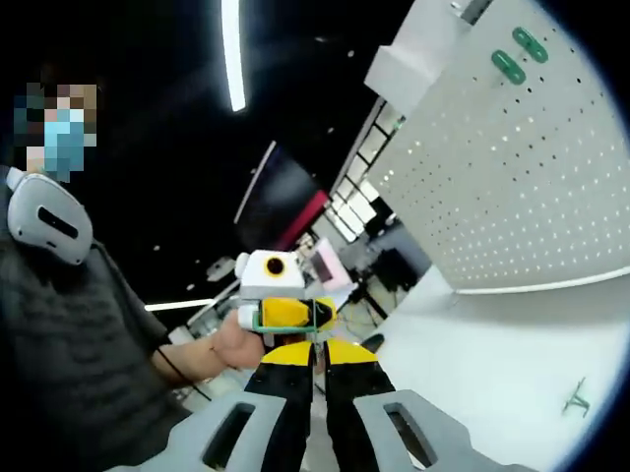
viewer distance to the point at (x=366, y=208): 5318 mm.
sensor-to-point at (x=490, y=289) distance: 322 mm.
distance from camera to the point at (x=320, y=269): 1054 mm.
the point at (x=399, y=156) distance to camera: 339 mm.
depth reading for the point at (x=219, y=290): 5030 mm.
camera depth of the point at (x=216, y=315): 4818 mm.
